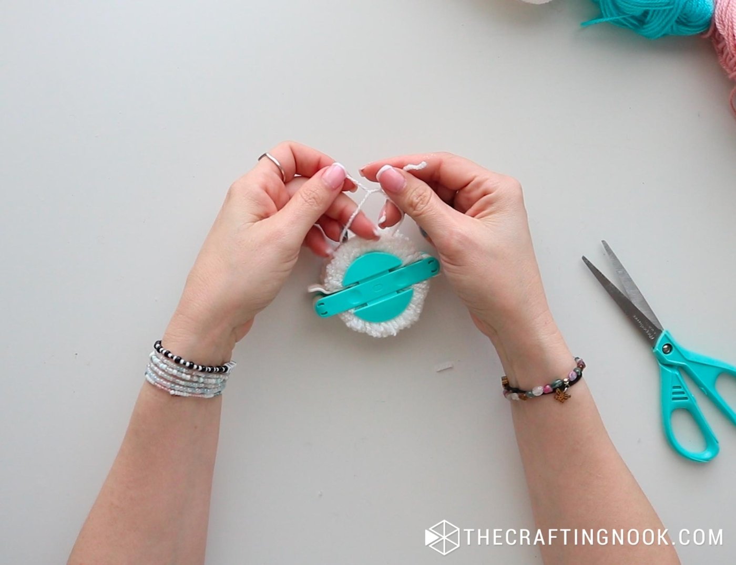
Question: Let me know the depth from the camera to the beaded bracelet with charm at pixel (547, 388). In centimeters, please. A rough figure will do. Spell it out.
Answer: Fifty-six centimetres

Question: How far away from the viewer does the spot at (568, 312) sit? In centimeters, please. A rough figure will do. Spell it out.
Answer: Sixty-two centimetres

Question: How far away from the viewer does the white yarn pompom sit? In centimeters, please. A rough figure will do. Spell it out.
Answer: Fifty-nine centimetres

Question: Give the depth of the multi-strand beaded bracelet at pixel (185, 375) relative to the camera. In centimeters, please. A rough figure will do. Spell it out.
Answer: Fifty-five centimetres

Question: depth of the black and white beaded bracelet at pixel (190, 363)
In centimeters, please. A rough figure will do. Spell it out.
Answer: Fifty-five centimetres

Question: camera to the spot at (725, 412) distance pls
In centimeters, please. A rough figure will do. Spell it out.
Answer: Sixty-one centimetres

